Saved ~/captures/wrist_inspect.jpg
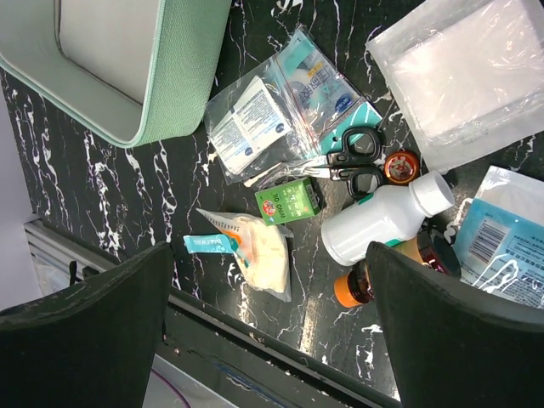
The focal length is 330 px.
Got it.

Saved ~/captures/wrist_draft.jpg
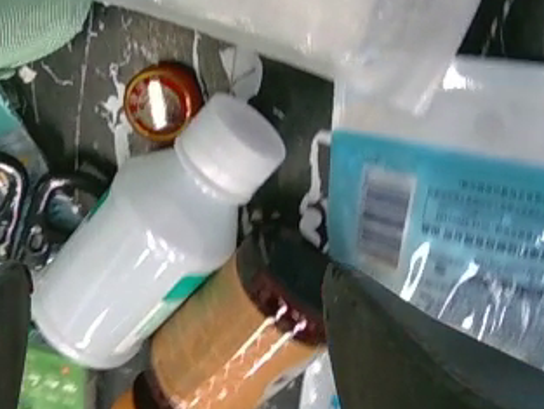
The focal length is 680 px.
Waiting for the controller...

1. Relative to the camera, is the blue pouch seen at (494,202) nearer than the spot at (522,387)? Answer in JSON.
{"result": false}
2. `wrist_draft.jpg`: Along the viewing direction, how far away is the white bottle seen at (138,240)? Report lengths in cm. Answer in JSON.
{"result_cm": 21.2}
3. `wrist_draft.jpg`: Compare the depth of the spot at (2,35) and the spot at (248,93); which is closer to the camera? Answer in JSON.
{"result": "spot at (2,35)"}
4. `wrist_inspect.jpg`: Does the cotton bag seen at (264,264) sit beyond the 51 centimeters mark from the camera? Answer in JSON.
{"result": false}
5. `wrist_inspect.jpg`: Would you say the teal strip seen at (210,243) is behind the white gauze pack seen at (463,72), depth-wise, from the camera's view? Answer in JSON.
{"result": true}
